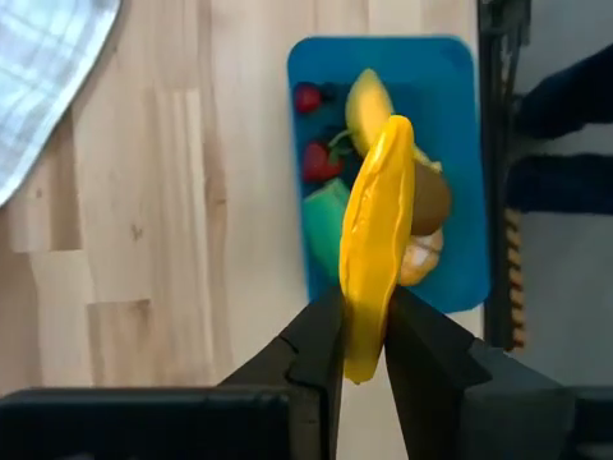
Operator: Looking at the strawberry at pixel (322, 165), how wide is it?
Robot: It's about 2.7 centimetres across.
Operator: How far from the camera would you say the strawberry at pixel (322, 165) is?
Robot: Close to 29.6 centimetres.
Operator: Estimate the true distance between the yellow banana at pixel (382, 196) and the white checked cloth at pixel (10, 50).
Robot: It's about 32.0 centimetres.
